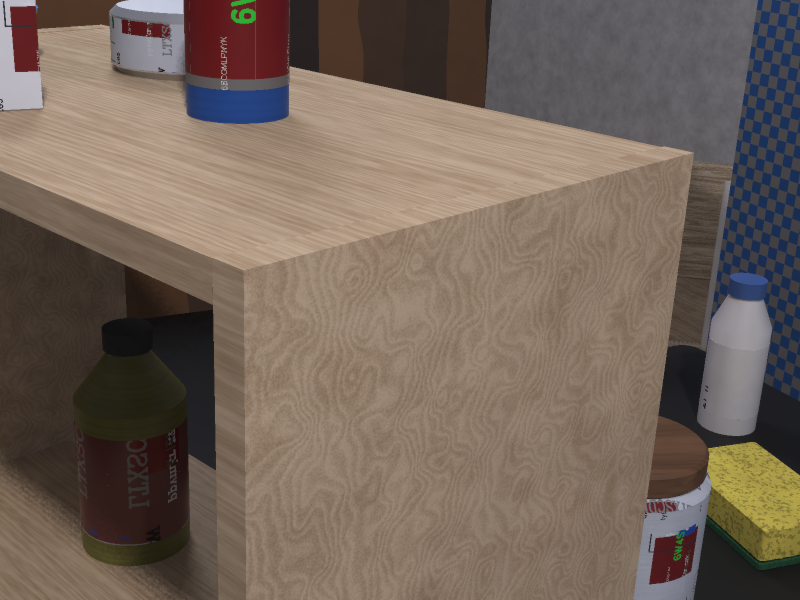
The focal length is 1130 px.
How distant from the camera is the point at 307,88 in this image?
0.597 meters

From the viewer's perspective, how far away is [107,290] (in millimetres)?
841

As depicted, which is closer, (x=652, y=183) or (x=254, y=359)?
(x=254, y=359)

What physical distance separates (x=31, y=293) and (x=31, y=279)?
0.034 ft

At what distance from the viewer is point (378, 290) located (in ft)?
1.201

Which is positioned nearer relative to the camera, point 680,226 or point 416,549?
point 416,549

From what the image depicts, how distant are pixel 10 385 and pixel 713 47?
369.9cm

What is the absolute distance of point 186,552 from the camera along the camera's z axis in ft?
2.362

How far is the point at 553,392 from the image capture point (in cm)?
46.1

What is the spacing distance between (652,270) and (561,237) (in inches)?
2.99

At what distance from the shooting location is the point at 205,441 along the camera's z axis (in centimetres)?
89.1

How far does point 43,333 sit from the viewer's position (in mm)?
811

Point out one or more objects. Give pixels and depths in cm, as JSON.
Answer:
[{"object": "bottle", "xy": [132, 451], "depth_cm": 67.6}]

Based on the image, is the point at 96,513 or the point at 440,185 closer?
the point at 440,185

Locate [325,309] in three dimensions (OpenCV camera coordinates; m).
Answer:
(-0.023, 0.003, 0.351)

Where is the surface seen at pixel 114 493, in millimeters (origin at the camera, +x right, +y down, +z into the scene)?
(-173, 117, 685)

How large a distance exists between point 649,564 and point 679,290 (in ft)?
11.749

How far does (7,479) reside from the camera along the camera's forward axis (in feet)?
2.609
